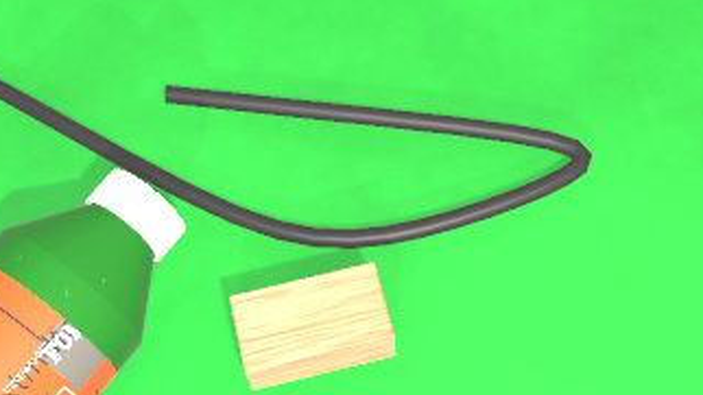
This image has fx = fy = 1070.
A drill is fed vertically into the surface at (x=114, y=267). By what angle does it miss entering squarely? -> 52°
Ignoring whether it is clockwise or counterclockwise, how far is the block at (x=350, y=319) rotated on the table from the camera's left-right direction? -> 13°
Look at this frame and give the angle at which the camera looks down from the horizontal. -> 60°
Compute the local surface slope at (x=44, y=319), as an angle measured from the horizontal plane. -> 29°
